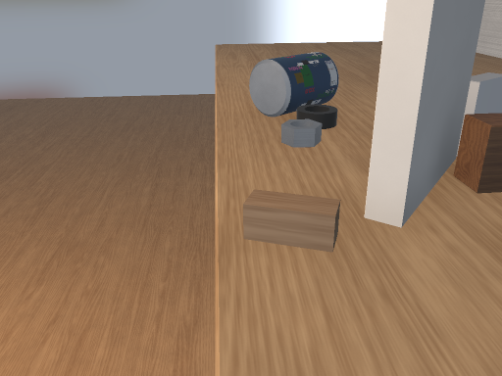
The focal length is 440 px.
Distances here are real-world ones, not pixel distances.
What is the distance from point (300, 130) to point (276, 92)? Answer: 11.8 centimetres
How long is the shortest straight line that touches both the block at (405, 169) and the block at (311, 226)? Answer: 3.3 centimetres
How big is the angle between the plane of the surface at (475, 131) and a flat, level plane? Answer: 90 deg
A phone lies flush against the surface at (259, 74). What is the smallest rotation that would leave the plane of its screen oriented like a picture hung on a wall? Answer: 0 deg
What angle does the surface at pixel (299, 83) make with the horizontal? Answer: 77 deg
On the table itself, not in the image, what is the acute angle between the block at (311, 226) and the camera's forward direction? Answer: 72 deg
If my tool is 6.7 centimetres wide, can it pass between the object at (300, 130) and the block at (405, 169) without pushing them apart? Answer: Yes
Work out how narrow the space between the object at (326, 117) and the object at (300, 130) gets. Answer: 3.1 centimetres
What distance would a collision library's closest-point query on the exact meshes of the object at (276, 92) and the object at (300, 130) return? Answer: 6.6 centimetres
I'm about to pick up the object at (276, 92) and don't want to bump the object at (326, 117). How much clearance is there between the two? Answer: 0.9 centimetres
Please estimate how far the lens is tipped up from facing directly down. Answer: 66 deg
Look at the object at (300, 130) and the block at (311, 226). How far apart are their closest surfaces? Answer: 17.3 centimetres
